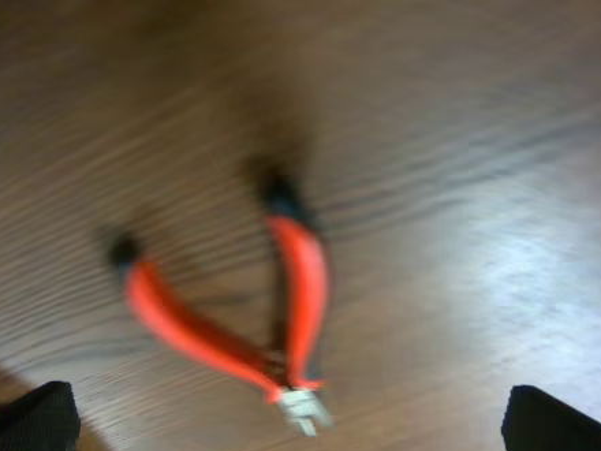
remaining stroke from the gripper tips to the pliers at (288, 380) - 0.061 metres
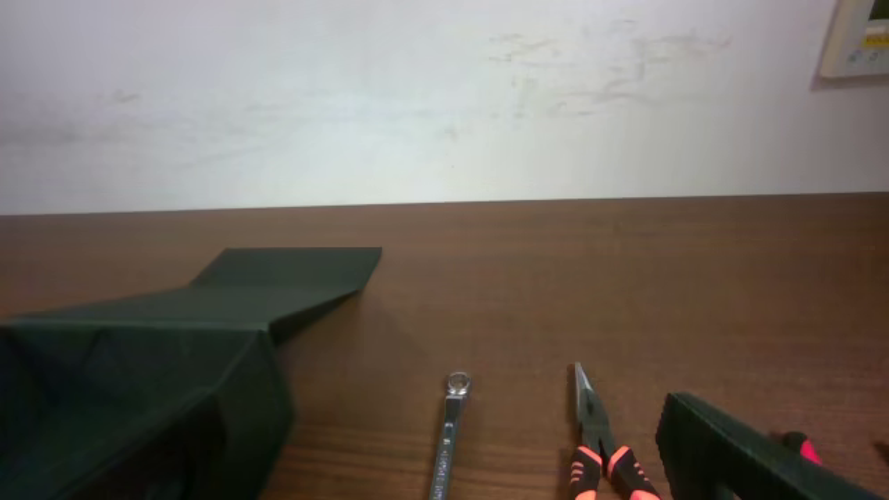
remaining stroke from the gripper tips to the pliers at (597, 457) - 0.111 metres
